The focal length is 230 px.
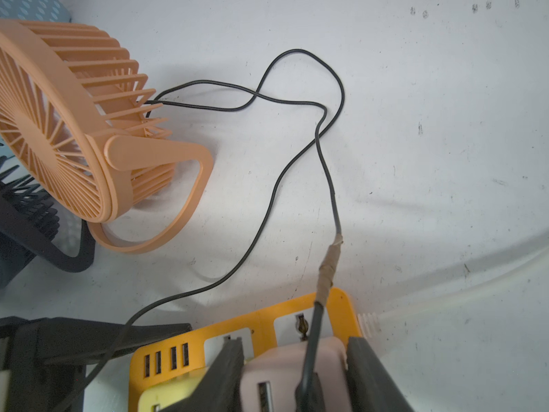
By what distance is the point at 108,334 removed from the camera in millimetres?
142

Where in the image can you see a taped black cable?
(329,264)

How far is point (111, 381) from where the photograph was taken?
0.613 ft

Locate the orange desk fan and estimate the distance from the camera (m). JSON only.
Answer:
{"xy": [52, 117], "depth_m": 0.142}

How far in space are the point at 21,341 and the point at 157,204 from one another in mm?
131

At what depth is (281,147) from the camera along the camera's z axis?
0.703 ft

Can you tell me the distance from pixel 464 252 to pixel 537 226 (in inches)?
1.82

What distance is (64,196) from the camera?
19.0cm

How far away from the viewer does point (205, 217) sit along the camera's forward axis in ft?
0.697

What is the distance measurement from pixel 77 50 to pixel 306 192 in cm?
17.5

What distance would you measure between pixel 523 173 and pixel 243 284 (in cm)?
21.2

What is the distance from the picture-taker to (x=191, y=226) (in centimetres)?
21.3

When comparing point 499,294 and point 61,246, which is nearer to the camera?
point 499,294

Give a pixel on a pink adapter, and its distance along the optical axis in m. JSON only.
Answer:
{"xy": [291, 371], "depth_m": 0.075}

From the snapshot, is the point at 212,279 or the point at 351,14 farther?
the point at 351,14

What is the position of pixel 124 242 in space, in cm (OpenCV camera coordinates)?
(-14.8, 3.4, 22.7)

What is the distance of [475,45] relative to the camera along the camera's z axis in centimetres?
19.6

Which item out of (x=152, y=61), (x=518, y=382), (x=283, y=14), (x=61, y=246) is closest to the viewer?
(x=518, y=382)

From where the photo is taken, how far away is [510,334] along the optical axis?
0.432ft

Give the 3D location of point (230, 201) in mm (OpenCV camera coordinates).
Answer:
(-39, -4, 210)
